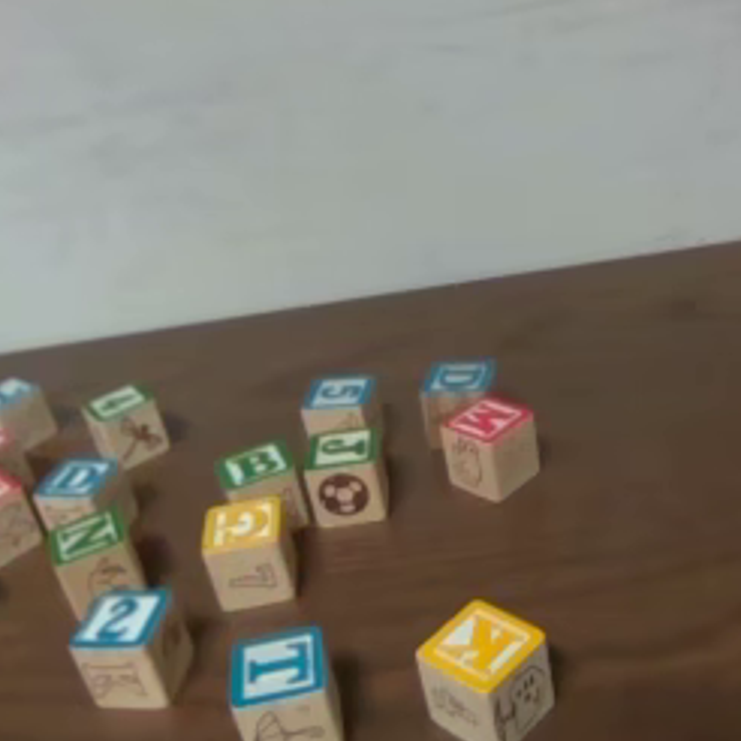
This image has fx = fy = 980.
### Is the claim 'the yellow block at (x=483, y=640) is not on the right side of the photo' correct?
No.

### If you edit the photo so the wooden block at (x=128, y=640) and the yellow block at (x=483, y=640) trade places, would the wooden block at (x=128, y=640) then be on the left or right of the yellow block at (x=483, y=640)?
Right.

